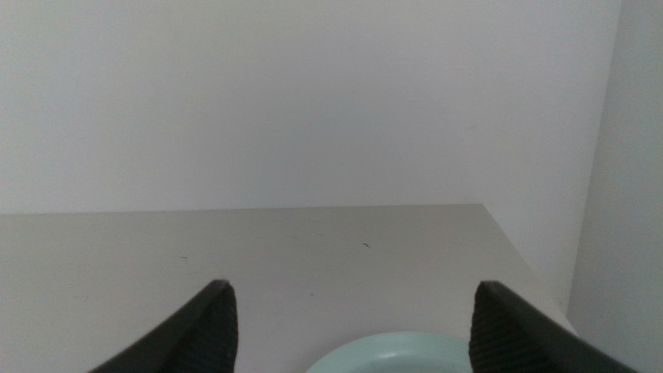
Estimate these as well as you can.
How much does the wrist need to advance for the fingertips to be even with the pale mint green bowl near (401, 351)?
around 199 millimeters

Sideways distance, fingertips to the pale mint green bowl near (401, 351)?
47 millimeters to the right

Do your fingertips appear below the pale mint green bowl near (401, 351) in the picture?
no

